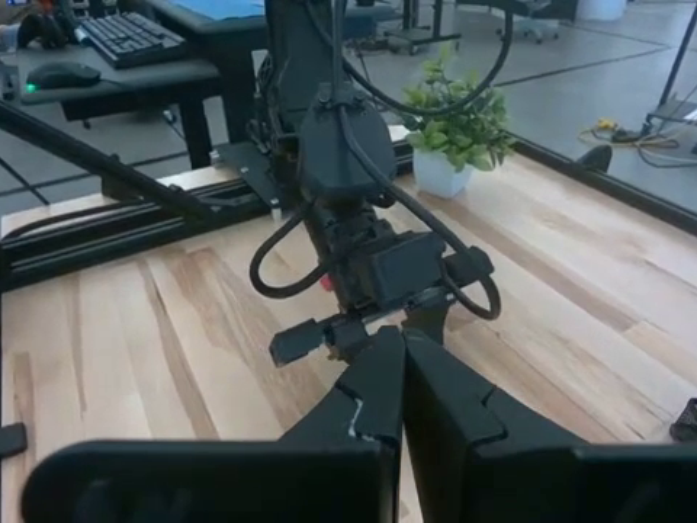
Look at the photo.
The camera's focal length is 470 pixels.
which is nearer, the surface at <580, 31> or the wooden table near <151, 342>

wooden table near <151, 342>

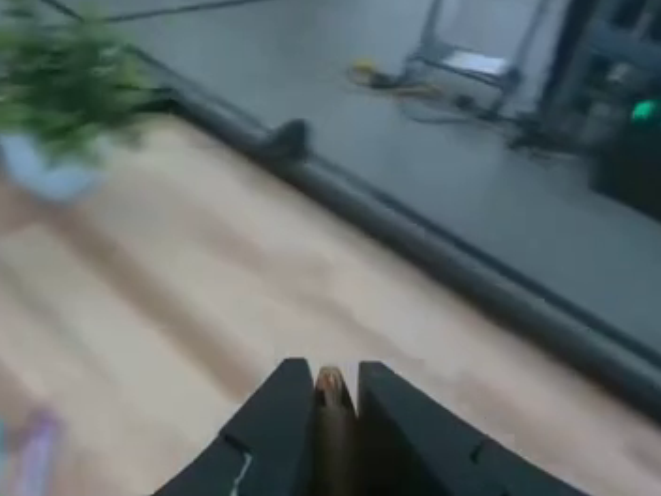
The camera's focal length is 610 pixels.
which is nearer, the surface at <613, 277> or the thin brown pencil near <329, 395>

thin brown pencil near <329, 395>

